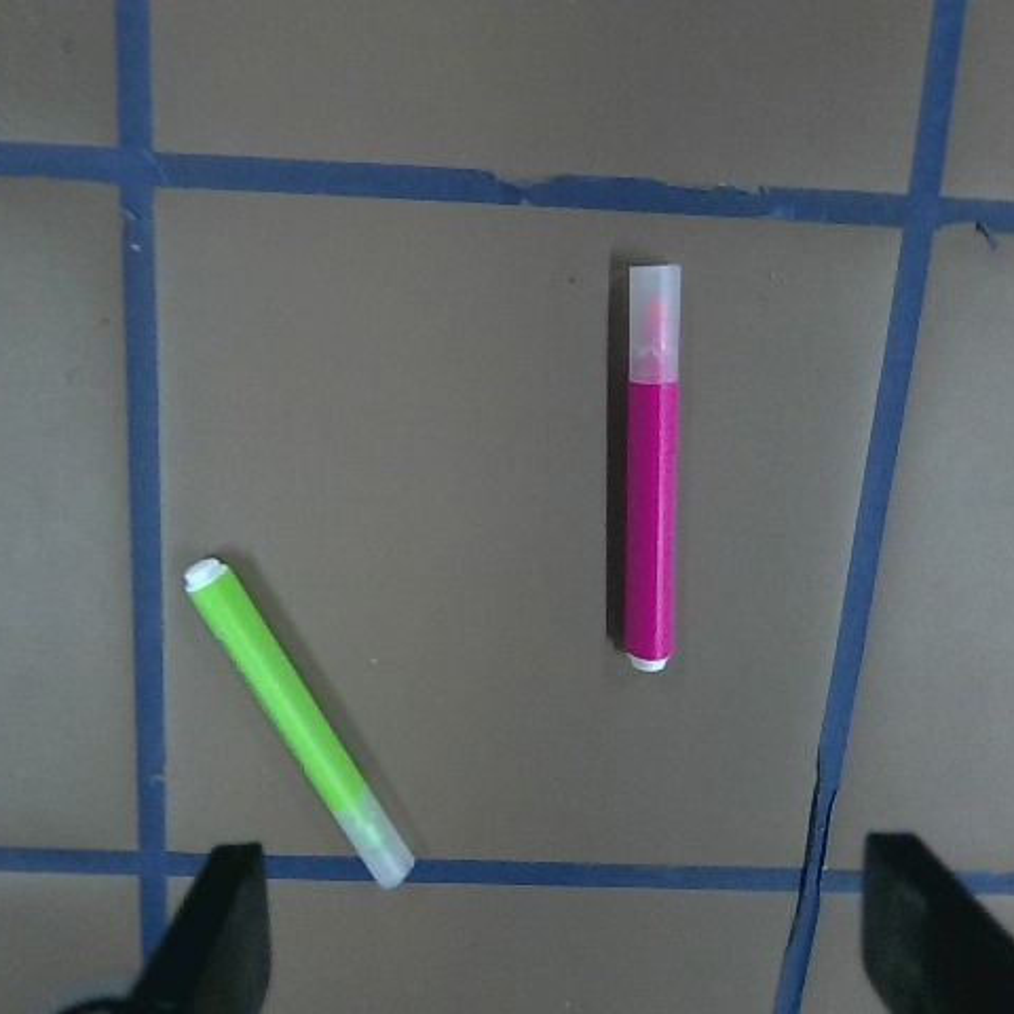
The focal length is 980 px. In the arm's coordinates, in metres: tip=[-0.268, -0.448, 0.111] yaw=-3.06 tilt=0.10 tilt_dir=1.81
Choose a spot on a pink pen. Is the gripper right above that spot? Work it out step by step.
Pink pen: at (653, 307)
Where the gripper would land: (511, 560)
Gap right in the picture ~ 0.048 m
Gap up in the picture ~ 0.084 m
Picture right, in the arm's axes = (cos(yaw), sin(yaw)) = (cos(-3.06), sin(-3.06)) = (-0.997, -0.082)
Picture up, in the arm's axes = (-sin(yaw), cos(yaw)) = (0.082, -0.997)
Move = gap right * picture right + gap up * picture up = 0.048 * (-0.997, -0.082) + 0.084 * (0.082, -0.997) = (-0.041, -0.088) m
Target = tip + move = (-0.268, -0.448) + (-0.041, -0.088) = (-0.309, -0.536) m
Distance to move = sqrt((-0.041)**2 + (-0.088)**2) = 0.097 m
Lined up (within 0.02 m)? 0.097 >= 0.02, so no
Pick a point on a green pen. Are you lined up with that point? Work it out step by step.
Green pen: at (220, 601)
Where the gripper would land: (511, 560)
Gap right in the picture ~ -0.098 m
Gap up in the picture ~ -0.009 m
Picture right, in the arm's axes = (cos(yaw), sin(yaw)) = (cos(-3.06), sin(-3.06)) = (-0.997, -0.082)
Picture up, in the arm's axes = (-sin(yaw), cos(yaw)) = (0.082, -0.997)
Move = gap right * picture right + gap up * picture up = -0.098 * (-0.997, -0.082) + (-0.009) * (0.082, -0.997) = (0.097, 0.017) m
Target = tip + move = (-0.268, -0.448) + (0.097, 0.017) = (-0.171, -0.431) m
Distance to move = sqrt(0.097**2 + 0.017**2) = 0.098 m
Lined up (within 0.02 m)? 0.098 >= 0.02, so no
